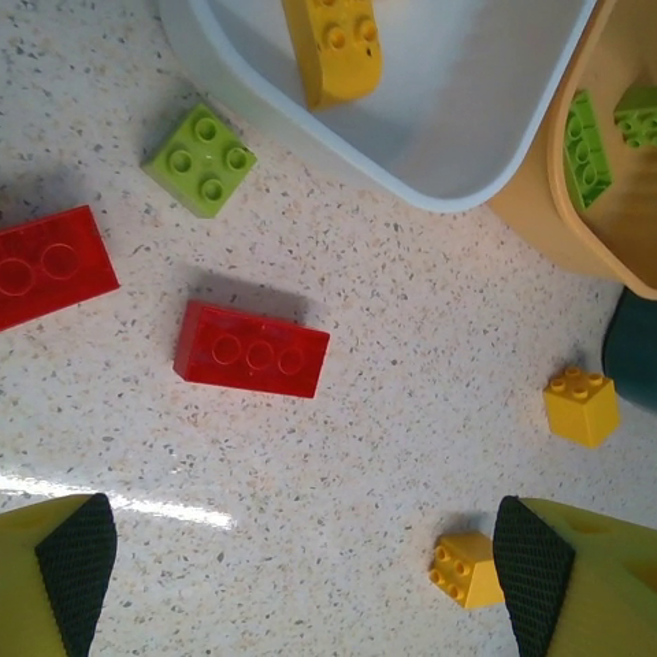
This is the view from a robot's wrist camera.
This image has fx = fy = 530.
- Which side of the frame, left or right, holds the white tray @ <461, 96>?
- Right
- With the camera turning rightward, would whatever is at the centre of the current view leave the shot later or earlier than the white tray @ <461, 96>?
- Earlier
